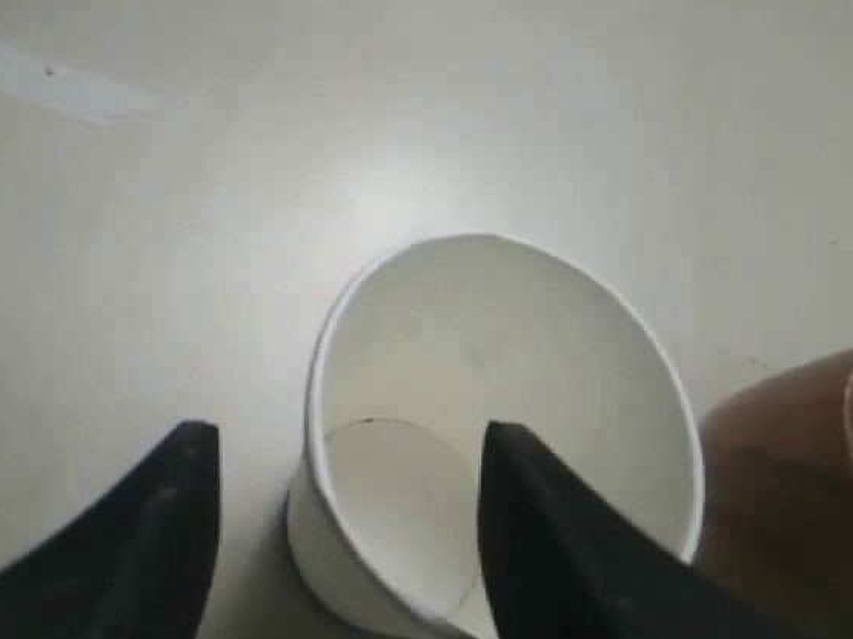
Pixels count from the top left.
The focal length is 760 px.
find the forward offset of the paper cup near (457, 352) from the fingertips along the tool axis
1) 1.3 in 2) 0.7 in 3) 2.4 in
3) 2.4 in

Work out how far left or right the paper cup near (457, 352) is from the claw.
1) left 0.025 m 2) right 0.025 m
2) right 0.025 m

